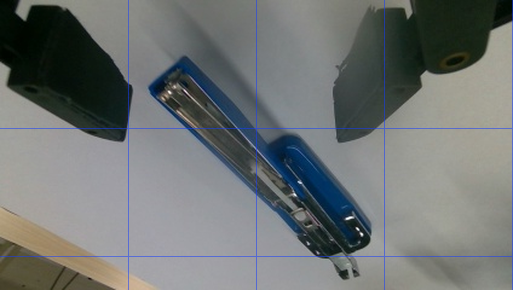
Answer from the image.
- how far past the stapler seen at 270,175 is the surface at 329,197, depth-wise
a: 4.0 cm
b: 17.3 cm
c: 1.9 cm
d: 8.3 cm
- a
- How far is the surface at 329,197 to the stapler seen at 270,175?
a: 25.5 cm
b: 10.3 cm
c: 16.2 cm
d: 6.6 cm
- d
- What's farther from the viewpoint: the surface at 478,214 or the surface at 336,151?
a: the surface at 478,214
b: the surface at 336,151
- a
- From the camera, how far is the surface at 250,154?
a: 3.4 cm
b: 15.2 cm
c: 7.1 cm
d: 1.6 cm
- b
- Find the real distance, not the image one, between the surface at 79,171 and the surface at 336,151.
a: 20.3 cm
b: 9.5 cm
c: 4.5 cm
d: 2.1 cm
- a
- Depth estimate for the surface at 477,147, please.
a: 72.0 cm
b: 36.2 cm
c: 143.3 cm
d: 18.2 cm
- d
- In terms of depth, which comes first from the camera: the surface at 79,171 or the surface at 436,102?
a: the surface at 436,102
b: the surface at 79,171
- a
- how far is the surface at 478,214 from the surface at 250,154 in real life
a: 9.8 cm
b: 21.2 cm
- b
